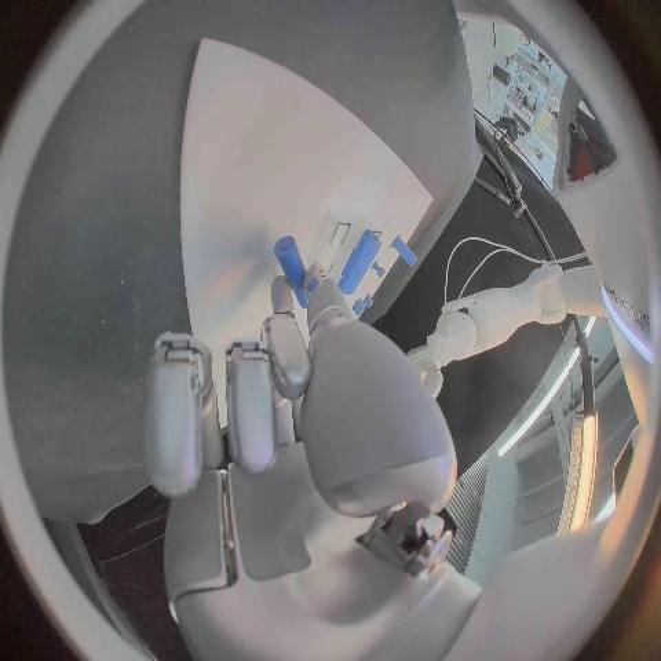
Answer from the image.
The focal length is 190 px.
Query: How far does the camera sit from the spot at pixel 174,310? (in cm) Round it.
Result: Roughly 10 centimetres.
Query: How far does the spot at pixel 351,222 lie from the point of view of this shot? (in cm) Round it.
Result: The spot at pixel 351,222 sits about 18 centimetres away.
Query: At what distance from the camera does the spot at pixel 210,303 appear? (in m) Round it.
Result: 0.12 metres from the camera.
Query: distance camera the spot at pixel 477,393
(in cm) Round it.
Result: The depth is 79 centimetres.
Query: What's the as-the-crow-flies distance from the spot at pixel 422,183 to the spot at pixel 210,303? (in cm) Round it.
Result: Looks like 31 centimetres.
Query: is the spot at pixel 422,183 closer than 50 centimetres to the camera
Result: yes
